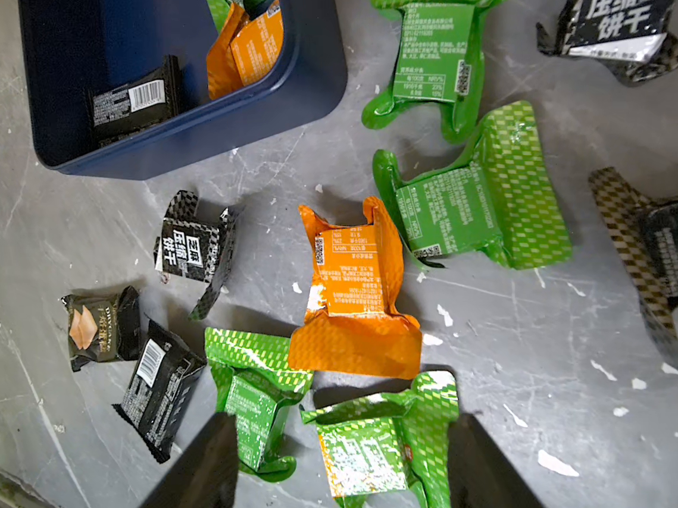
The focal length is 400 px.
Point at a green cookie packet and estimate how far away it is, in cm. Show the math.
Location: (480, 205)
Edges: (395, 222), (548, 179)
Size in the image = sqrt((548 - 395)**2 + (222 - 179)**2) = 159 px
True size ~ 7.1 cm
Depth = focal length * true size / size in the image = 400 * 7.1 / 159 = 17.9 cm
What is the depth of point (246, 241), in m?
0.249
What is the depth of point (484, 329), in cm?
19.3
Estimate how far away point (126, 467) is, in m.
0.288
